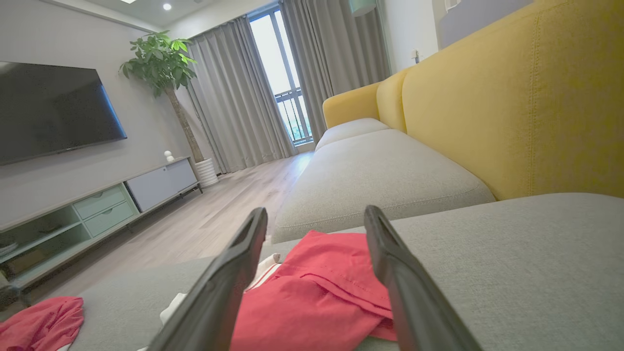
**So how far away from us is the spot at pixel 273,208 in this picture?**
1.780 metres

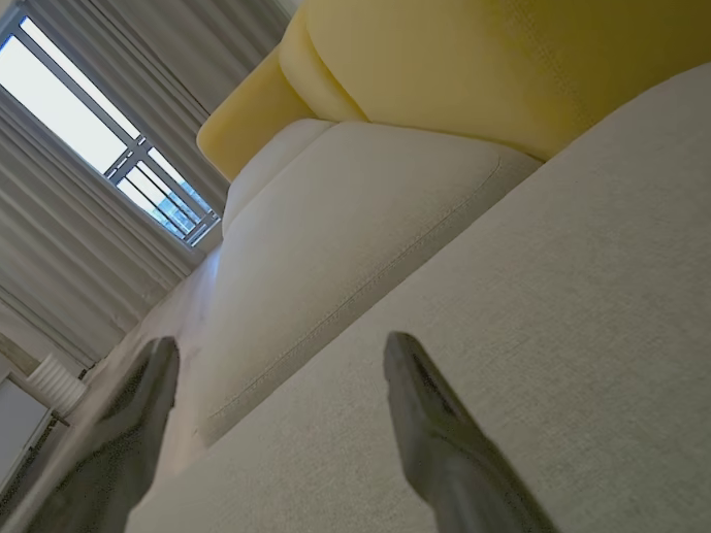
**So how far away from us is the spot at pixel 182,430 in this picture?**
1.547 metres

